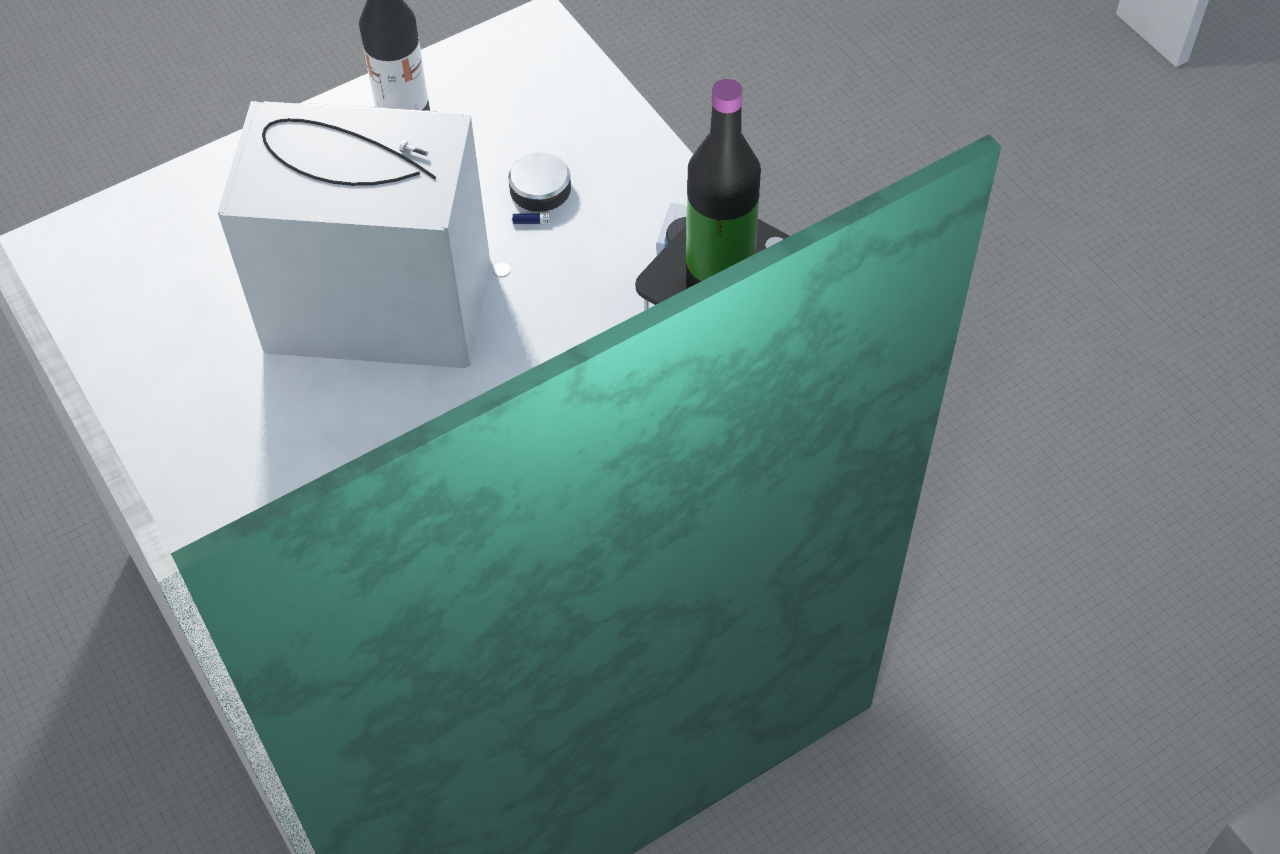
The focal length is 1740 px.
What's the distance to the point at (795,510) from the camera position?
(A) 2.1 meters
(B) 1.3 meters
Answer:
A
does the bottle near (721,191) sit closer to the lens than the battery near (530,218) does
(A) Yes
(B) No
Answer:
A
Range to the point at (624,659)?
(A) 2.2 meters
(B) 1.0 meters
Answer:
A
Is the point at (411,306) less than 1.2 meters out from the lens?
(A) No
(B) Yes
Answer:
A
